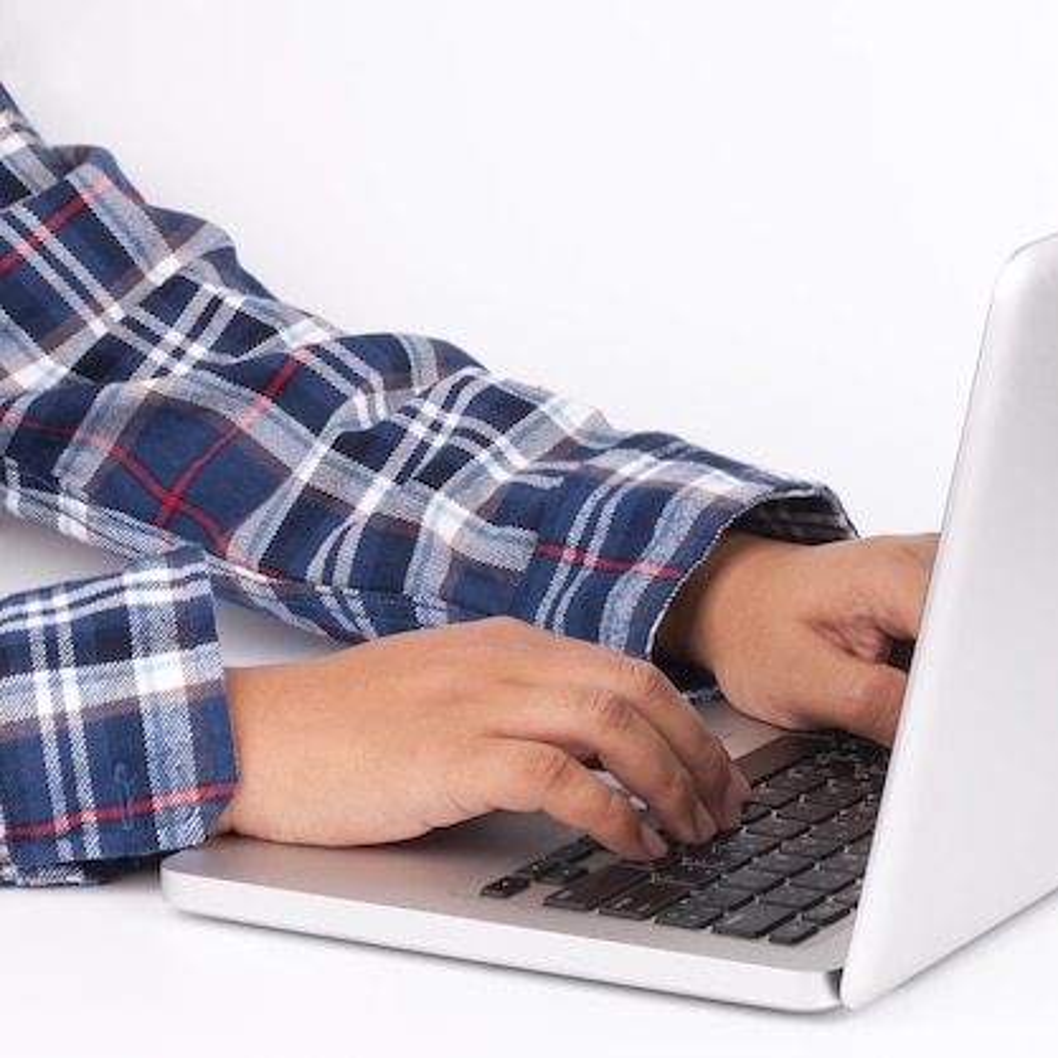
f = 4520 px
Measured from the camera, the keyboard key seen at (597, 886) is 1.41 metres away.
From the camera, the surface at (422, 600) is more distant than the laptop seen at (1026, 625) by 0.41 metres.
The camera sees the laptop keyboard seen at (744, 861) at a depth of 1.43 metres.
